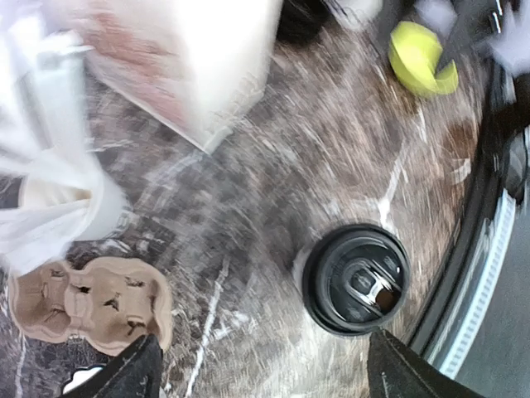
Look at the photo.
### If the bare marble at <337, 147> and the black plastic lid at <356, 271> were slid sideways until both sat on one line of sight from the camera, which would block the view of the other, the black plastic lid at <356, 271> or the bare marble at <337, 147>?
The black plastic lid

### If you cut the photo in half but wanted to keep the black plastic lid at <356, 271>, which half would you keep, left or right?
Right

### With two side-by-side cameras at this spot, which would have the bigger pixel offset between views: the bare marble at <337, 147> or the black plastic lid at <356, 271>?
The black plastic lid

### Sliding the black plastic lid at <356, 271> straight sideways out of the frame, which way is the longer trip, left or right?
Left

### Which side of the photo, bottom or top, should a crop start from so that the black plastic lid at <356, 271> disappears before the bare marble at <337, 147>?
Bottom

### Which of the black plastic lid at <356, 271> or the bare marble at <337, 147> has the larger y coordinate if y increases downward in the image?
The black plastic lid

